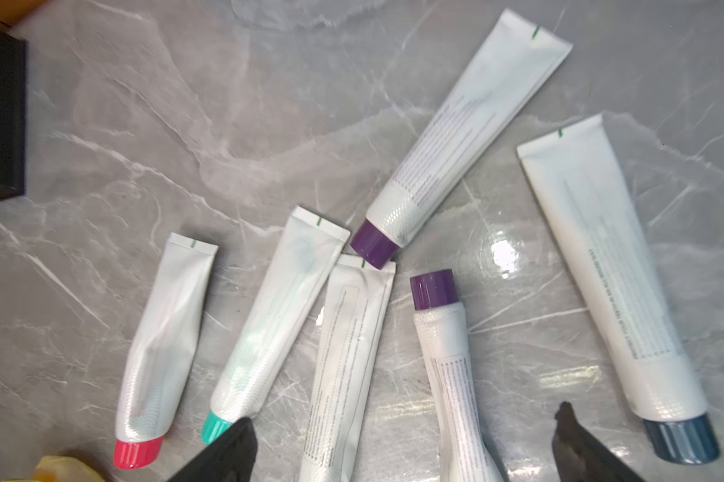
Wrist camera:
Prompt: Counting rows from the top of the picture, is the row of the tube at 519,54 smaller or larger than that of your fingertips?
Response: smaller

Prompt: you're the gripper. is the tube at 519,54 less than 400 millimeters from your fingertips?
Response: yes

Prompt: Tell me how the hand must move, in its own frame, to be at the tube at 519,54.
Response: right: 70 millimeters, up: 113 millimeters and forward: 161 millimeters

